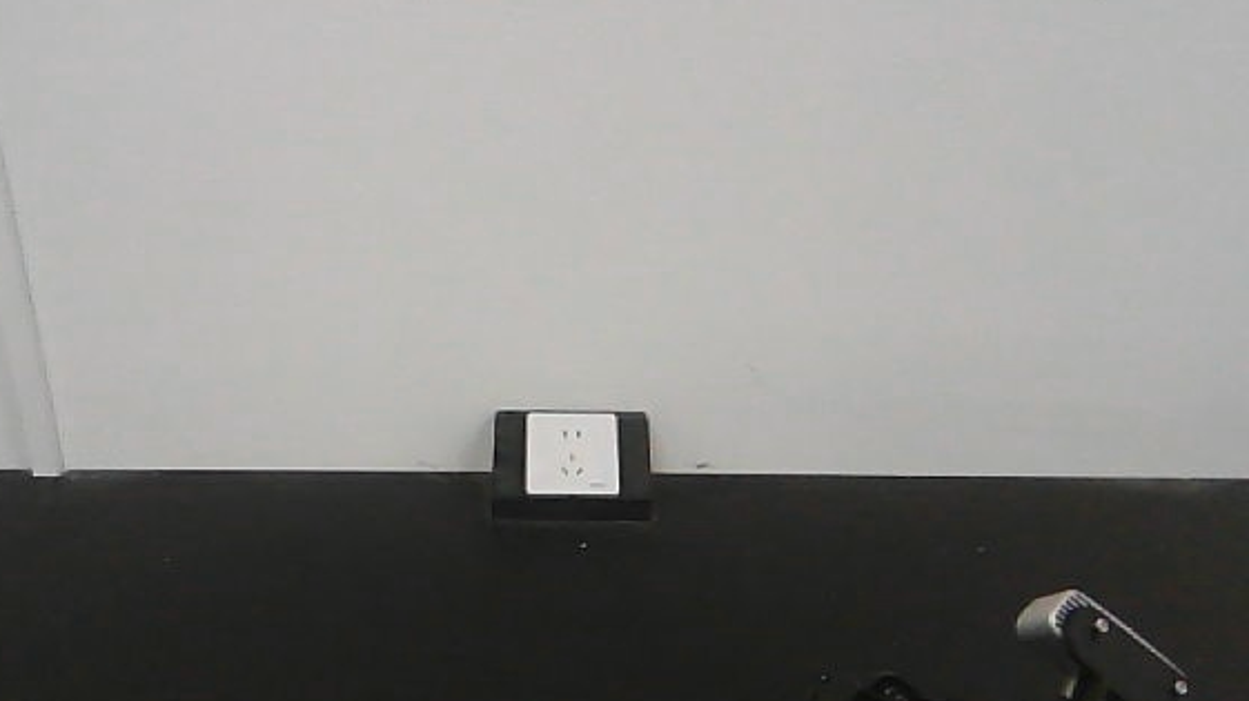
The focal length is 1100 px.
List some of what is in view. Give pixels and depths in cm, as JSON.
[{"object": "black socket mounting box", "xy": [635, 501], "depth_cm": 99.1}]
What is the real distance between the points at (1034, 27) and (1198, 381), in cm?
37.7
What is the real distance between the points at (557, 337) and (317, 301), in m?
0.224
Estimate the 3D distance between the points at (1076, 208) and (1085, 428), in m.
0.220
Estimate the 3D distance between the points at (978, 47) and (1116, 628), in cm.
64.1
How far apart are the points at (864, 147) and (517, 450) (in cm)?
40.7
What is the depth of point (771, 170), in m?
0.951
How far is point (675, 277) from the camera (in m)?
0.996
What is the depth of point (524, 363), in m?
1.038
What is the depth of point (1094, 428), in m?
1.056
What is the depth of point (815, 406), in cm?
104.6
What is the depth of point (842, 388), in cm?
103.8
